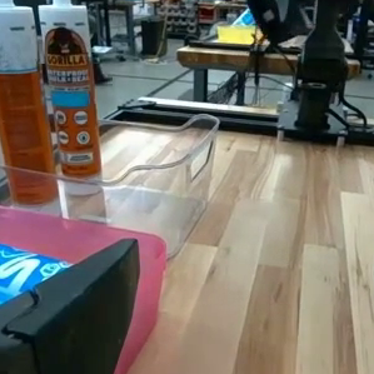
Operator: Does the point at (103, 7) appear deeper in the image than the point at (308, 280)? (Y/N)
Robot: Y
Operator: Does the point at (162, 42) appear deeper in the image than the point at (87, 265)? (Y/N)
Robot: Y
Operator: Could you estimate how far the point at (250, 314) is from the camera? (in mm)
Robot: 340
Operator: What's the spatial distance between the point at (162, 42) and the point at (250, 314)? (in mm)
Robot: 4612
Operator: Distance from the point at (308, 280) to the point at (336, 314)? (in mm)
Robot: 49
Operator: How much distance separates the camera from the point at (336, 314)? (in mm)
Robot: 335
